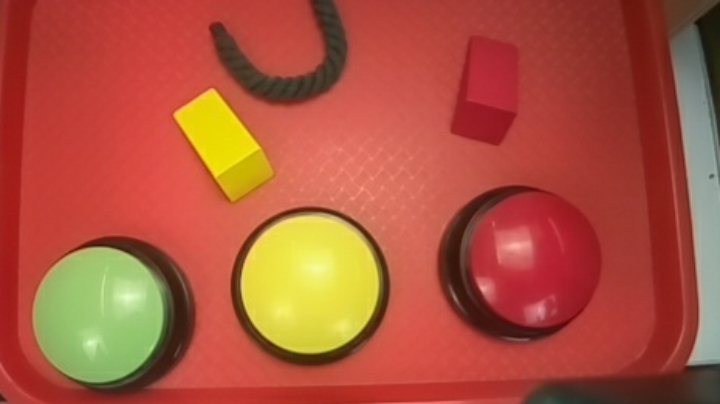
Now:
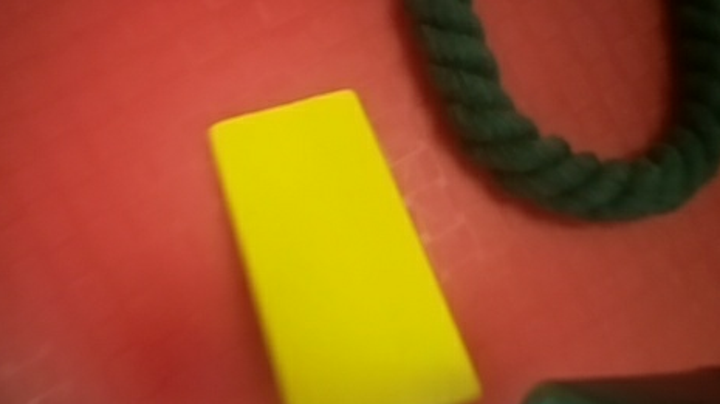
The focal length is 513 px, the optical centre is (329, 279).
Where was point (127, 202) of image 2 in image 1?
[155, 143]
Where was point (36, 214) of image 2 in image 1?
[130, 155]
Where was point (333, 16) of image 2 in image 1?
[199, 68]
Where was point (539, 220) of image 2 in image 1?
[286, 105]
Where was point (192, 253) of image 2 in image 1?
[178, 151]
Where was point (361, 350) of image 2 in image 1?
[223, 148]
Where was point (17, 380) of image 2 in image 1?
[138, 204]
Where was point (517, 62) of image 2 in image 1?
[263, 59]
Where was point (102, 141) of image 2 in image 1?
[143, 128]
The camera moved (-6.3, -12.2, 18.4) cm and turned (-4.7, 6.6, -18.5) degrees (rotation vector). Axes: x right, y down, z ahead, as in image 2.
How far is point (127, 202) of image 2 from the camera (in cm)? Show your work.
In image 1: (155, 143)
Lens distortion: small
With the camera's turn undone = (155, 143) rotated by (4.7, -6.6, 18.5) degrees = (145, 28)
Shift in y = 28 - 202 = -174 px
Pixels from centre = 28 - 279 = -251 px
Depth = (focal length · move down - pixels from centre · move ahead) / shift = (513 · (-12.2) - (-251) · 18.4) / (-174) = (-6258.6 - (-4618.4)) / (-174) = -1640.2 / (-174) = 9.4 cm
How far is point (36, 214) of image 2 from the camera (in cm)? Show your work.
In image 1: (130, 155)
Lens distortion: too large to triangulate
Estimated depth ≈ 8.9 cm
